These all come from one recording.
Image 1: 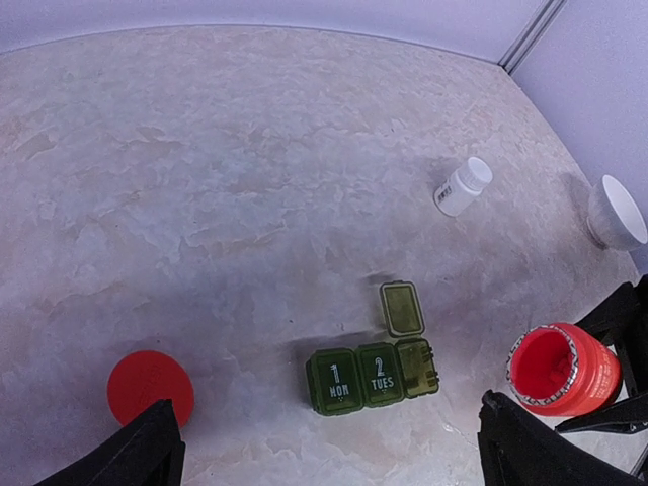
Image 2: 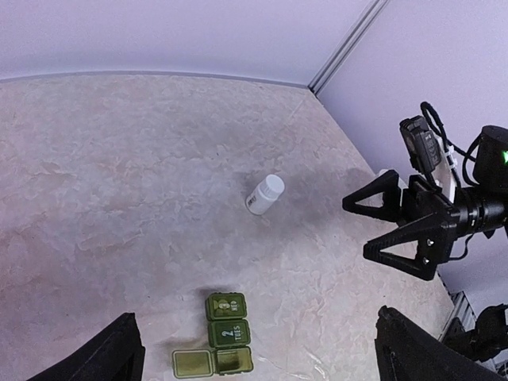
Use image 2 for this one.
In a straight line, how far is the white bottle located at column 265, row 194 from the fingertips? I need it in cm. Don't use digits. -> twenty-eight centimetres
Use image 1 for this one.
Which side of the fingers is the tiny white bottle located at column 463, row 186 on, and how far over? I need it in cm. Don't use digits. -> right thirteen centimetres
